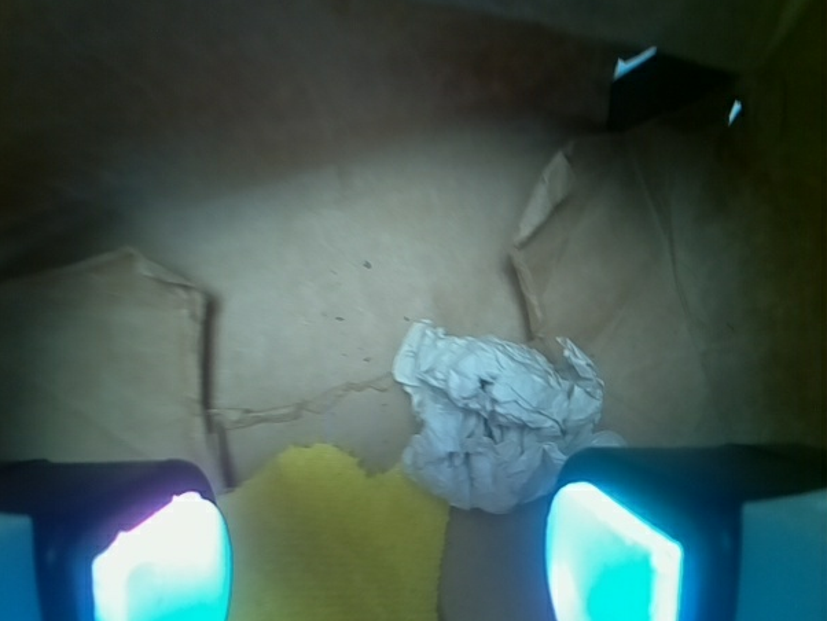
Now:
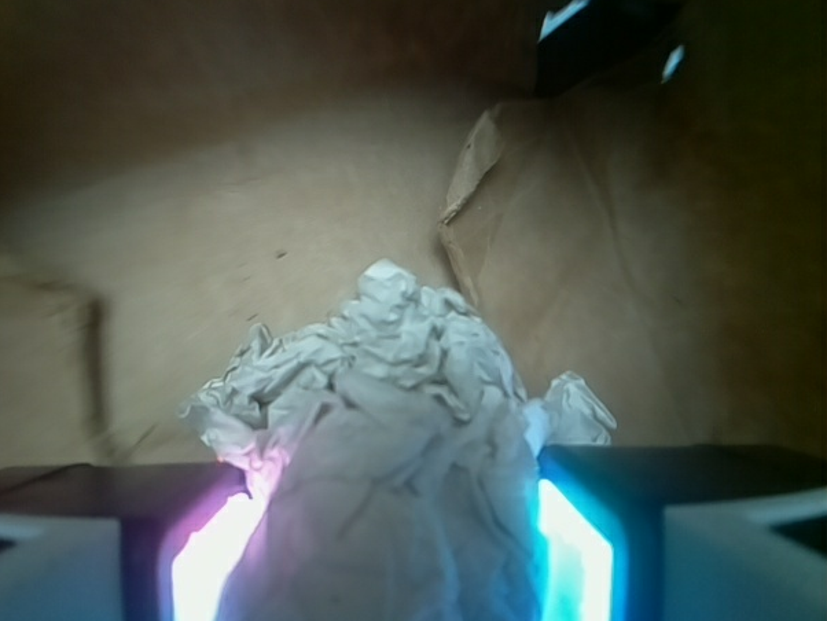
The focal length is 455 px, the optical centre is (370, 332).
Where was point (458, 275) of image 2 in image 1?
[525, 293]
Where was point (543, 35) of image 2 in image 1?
[616, 76]
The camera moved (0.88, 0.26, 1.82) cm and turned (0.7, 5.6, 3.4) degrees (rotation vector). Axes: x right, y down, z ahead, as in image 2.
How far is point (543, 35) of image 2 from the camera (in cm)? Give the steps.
In image 1: (616, 76)
Lens distortion: too large to triangulate
Estimated depth ≈ 12.1 cm
